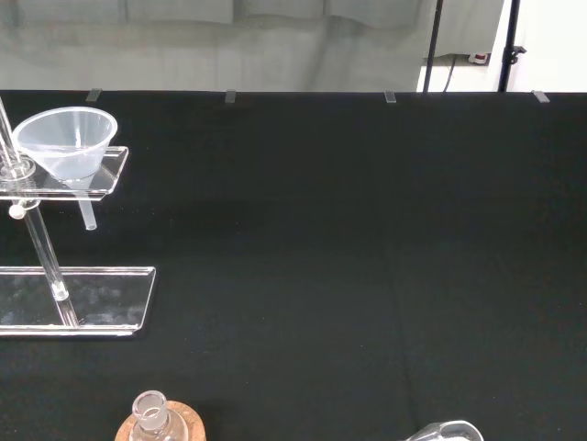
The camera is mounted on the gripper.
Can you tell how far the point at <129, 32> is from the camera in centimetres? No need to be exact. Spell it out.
One hundred twenty-two centimetres.
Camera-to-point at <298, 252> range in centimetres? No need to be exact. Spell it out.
Seventy-two centimetres.
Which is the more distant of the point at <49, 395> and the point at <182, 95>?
The point at <182, 95>.
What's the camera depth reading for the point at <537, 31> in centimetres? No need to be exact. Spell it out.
One hundred twenty-five centimetres.
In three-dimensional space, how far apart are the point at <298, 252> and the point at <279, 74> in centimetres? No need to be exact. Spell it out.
Sixty-nine centimetres.
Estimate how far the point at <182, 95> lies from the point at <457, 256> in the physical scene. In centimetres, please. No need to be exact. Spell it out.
Fifty-nine centimetres.
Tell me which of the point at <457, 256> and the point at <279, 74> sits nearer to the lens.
The point at <457, 256>.
